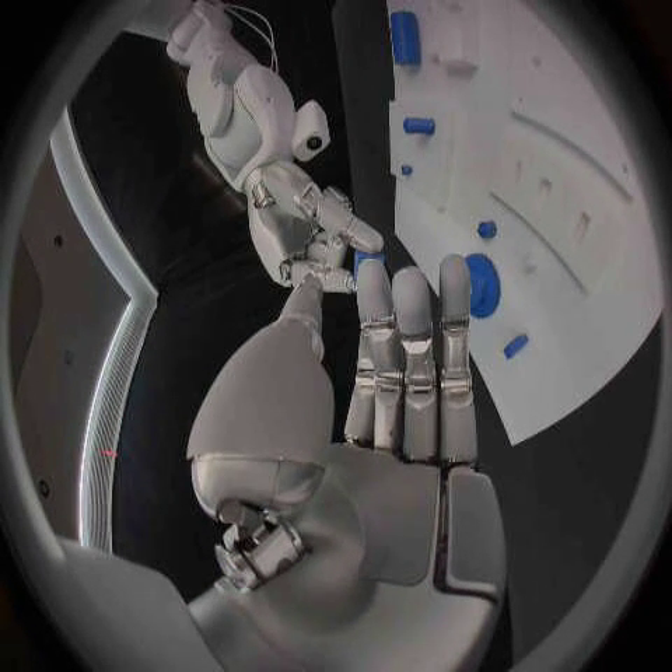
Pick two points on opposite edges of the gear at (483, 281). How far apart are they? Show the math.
Physical span: about 5.7 cm
Edges: (480, 254), (487, 317)
Span in pixels = sqrt((487 - 480)^2 + (317 - 254)^2) = 63 px
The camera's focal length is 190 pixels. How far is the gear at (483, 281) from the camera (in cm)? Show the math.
Distance from the camera = focal length * physical span / span in pixels = 190 * 5.7 / 63 = 17.2 cm
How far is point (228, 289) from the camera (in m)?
1.135
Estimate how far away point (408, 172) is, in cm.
22.8
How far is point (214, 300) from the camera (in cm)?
110.3
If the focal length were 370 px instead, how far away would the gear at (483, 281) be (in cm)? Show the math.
Distance from the camera = focal length * physical span / span in pixels = 370 * 5.7 / 63 = 33.5 cm
